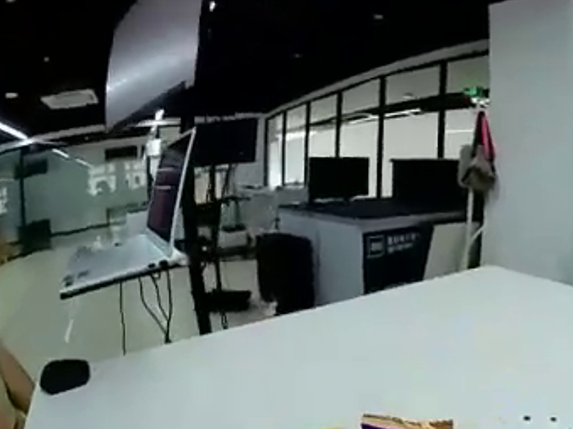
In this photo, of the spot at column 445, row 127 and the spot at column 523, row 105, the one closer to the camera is the spot at column 523, row 105.
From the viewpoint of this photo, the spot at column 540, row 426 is 1 ft away.
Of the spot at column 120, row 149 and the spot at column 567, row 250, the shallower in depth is the spot at column 567, row 250.
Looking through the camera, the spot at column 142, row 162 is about 18 ft away.
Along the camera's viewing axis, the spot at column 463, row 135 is 11 ft out.
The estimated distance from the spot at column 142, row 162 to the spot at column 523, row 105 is 17 ft.
